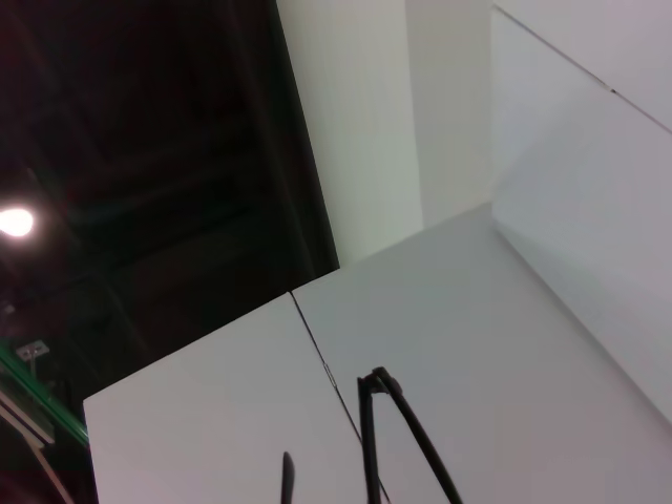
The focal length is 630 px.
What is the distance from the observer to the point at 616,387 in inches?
30.12

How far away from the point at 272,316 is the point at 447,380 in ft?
0.931

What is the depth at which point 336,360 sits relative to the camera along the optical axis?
893 mm

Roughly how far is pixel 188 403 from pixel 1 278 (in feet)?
4.761

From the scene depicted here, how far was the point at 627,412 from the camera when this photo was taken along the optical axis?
2.446ft

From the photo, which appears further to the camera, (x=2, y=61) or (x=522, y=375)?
(x=2, y=61)

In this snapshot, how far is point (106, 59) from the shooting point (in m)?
1.741

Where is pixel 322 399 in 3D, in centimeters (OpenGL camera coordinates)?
(-2.7, -19.6, -85.5)

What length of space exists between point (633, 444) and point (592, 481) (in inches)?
2.51

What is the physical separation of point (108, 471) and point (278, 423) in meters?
0.255

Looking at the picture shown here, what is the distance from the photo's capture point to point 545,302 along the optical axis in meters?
0.855

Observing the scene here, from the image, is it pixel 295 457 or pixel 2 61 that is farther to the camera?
pixel 2 61

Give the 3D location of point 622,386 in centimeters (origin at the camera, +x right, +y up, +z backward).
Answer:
(33.2, -15.9, -76.3)

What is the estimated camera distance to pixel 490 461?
0.760 m

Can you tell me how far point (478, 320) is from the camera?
2.850 ft

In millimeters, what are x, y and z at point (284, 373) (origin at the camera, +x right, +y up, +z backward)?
(-83, -169, -897)

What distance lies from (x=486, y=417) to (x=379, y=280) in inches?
10.30

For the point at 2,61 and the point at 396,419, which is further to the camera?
the point at 2,61

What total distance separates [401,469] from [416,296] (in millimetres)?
256

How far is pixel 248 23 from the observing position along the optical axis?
1723 millimetres

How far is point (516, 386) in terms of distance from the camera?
80.1 cm
